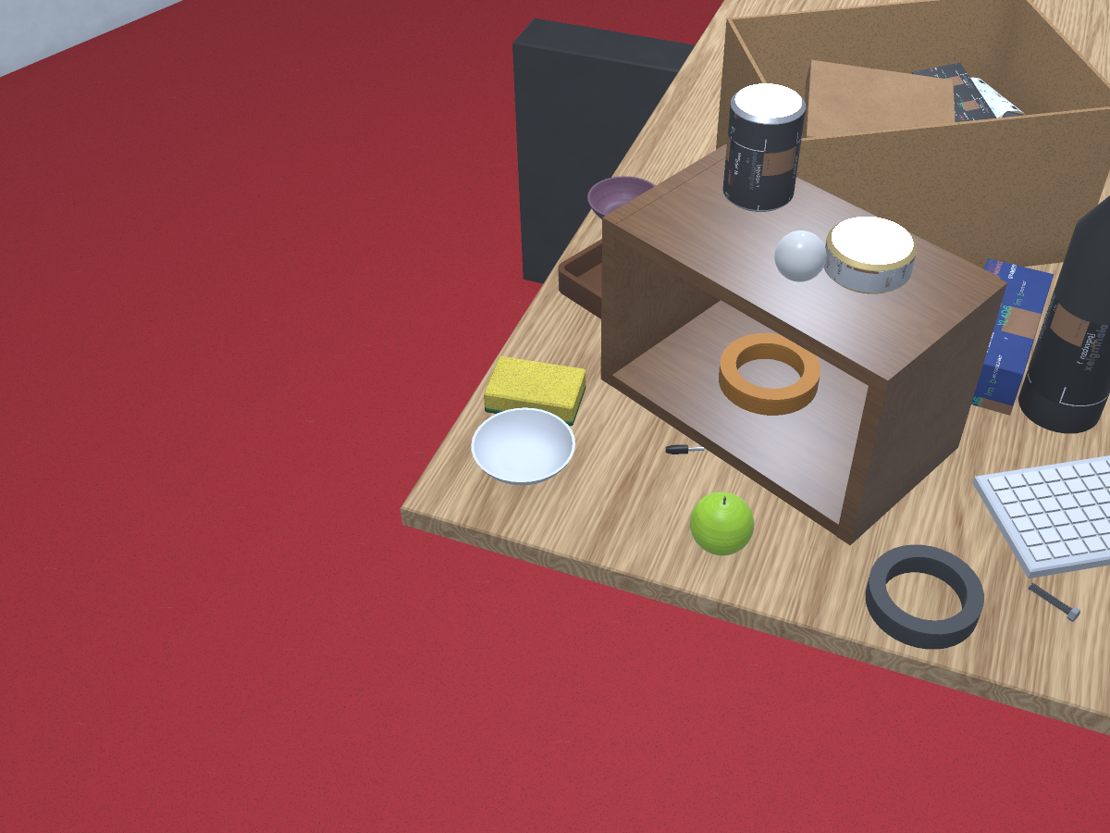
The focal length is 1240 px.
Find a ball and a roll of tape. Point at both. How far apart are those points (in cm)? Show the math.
Ball: at (800, 255), depth ≈ 116.3 cm
Roll of tape: at (767, 396), depth ≈ 135.1 cm
Difference across the image ≈ 12.9 cm
Depth difference = 135.1 - 116.3 = 18.8 cm
Total distance = √(difference across the image² + depth difference²) = √(12.9² + 18.8²) = 22.8 cm
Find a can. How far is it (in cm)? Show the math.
Location: (763, 146)
Edges: (756, 211), (770, 84)
Apparent size = √((770 - 756)² + (211 - 84)²) = 128 px
Actual size ≈ 12.6 cm
Depth = focal length × actual size / apparent size = 1240 × 12.6 / 128 = 122.1 cm
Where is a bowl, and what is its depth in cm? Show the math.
Location: (523, 446)
Edges: (471, 446), (574, 446)
Apparent size = 574 - 471 = 103 px
Actual size ≈ 11.1 cm
Depth = focal length × actual size / apparent size = 1240 × 11.1 / 103 = 133.6 cm
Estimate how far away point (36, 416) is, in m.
2.714
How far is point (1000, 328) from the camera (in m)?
1.393
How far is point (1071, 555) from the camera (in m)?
1.220
